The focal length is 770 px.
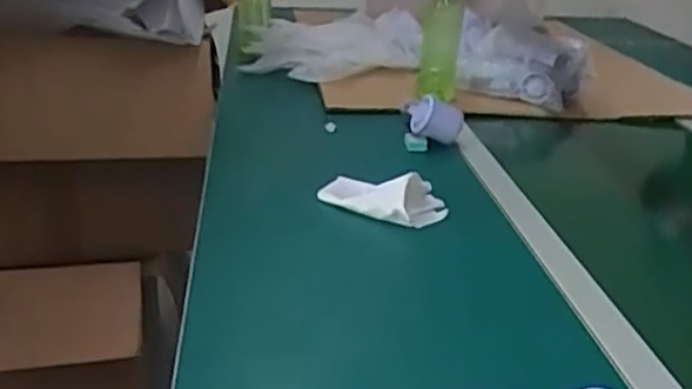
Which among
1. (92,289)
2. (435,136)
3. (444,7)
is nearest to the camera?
(435,136)

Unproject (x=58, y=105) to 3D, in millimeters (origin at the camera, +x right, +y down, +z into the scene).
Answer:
(-447, -139, 1229)

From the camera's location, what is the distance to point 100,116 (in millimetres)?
1278

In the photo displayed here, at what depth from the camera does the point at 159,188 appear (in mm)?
1363

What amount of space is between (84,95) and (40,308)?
38.9cm

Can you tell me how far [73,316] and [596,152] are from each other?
98.5cm

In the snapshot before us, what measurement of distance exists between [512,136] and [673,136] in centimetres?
28.9

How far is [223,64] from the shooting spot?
142.3 centimetres

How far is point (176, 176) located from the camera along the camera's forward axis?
1325 mm

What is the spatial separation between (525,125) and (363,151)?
0.376m

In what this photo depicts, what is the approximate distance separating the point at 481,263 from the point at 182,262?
2.370 feet

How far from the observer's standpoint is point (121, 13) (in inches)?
47.70

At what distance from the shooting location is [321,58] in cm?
144.6

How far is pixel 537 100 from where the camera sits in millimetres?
1349

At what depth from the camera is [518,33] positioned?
4.438ft

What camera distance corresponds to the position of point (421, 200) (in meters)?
0.890

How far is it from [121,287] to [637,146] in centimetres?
95.7

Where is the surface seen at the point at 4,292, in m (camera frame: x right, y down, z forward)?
(-0.589, 0.169, 1.368)

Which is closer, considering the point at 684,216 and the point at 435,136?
the point at 435,136

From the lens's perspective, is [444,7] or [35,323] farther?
[35,323]

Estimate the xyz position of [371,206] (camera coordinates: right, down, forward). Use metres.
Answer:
(0.030, 0.013, 0.877)

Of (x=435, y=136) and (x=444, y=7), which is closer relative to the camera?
(x=435, y=136)

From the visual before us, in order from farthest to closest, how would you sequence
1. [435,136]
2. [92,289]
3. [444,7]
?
[92,289] → [444,7] → [435,136]
